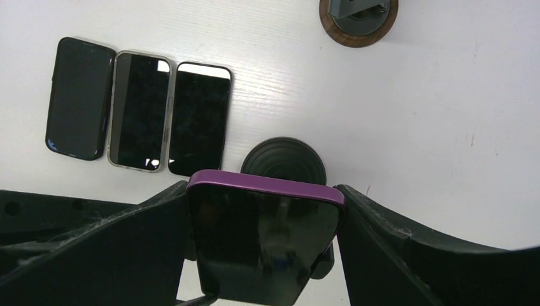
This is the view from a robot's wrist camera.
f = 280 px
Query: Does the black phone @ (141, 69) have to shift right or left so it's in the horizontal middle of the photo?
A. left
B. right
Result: B
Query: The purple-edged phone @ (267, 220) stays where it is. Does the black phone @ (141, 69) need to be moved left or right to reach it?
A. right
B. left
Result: A
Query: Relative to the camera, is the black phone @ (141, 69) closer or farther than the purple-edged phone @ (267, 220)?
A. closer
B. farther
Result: B
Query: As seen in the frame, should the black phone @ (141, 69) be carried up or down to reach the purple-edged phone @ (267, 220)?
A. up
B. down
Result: B
